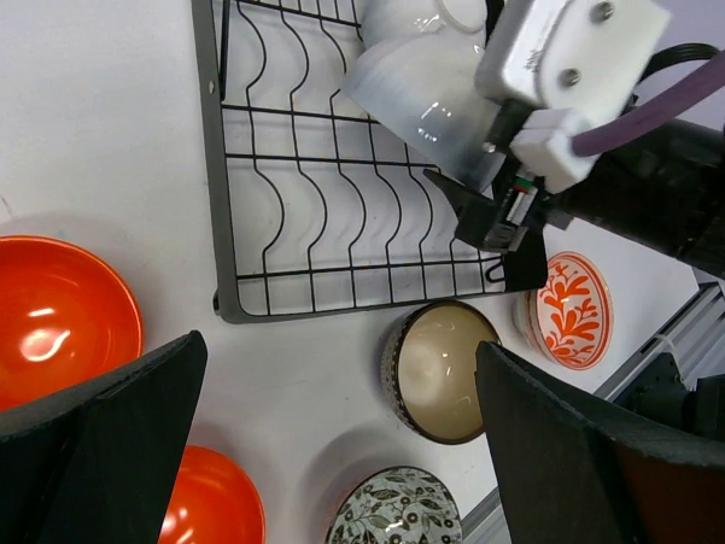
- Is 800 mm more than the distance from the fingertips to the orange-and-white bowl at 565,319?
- yes
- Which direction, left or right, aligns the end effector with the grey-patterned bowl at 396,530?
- right
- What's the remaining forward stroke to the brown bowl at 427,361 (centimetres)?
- 13.9 cm
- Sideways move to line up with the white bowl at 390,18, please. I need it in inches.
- right by 1.1 in
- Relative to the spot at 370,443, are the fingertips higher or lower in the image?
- higher
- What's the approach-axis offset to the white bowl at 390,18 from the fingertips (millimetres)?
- 336 mm
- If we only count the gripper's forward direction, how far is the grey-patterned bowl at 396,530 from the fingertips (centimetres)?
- 1.3 cm
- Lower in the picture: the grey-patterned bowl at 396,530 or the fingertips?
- the grey-patterned bowl at 396,530
